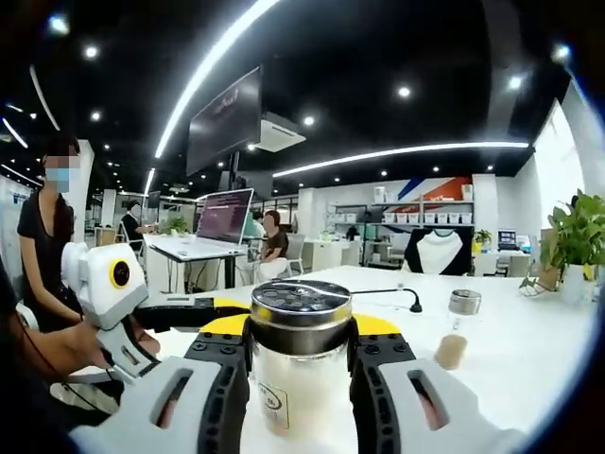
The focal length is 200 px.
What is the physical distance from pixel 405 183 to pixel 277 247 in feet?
14.075

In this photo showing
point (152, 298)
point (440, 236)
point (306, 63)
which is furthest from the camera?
point (306, 63)

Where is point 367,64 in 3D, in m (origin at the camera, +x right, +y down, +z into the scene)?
(0.814, -1.984, 1.735)

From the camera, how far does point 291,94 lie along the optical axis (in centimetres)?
247.0

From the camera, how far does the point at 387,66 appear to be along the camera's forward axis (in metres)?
1.686

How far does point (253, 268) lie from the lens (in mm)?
2200

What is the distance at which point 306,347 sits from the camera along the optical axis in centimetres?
8.1

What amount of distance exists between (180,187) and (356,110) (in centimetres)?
535.7

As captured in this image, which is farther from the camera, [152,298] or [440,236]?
[440,236]

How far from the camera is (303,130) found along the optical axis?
3.503 meters

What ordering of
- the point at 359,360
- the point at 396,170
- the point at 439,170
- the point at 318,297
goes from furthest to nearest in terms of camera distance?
the point at 396,170 > the point at 439,170 > the point at 318,297 > the point at 359,360

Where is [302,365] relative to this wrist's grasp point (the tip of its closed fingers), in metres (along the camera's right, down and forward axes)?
(-0.011, 0.013, -0.047)

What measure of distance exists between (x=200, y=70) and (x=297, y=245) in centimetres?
247.3

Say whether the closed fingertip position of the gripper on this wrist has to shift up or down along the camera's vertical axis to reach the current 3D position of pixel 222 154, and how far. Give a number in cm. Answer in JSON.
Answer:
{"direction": "up", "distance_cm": 35.0}

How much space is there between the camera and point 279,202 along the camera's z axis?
6.114m

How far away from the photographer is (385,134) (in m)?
3.377

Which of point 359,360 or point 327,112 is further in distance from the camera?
point 327,112

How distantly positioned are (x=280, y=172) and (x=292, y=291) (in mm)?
5258

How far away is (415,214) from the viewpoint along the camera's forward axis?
4356mm

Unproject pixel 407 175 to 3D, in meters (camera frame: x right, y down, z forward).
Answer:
(2.968, -1.432, 4.830)

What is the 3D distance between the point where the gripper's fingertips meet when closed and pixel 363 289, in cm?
62.1

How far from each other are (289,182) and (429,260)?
17.214 ft

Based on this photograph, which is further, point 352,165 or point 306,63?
point 352,165

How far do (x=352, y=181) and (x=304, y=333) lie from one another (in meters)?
5.993

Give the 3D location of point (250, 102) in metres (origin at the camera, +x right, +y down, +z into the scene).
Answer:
(-0.182, -0.457, 0.614)

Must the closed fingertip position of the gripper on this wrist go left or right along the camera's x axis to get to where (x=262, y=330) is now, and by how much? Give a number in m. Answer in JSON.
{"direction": "left", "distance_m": 0.030}

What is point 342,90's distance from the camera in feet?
7.606
